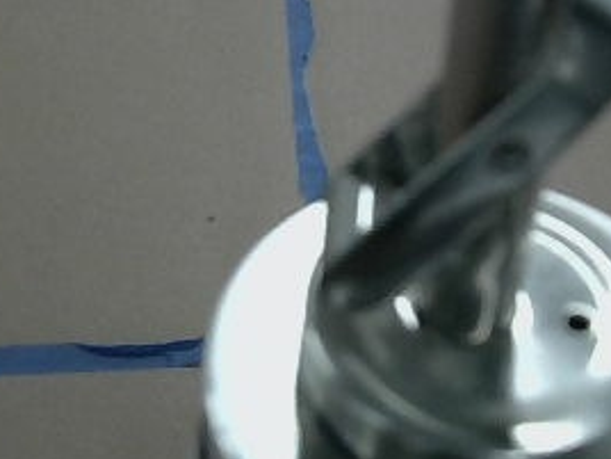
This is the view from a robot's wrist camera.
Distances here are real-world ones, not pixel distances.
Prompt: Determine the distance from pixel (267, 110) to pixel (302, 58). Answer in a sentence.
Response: Measured in 3D, the distance from pixel (267, 110) to pixel (302, 58) is 3.3 cm.

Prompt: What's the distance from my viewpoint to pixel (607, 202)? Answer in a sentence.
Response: Measured from the camera, pixel (607, 202) is 35.0 cm away.

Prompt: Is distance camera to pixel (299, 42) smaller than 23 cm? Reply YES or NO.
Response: NO

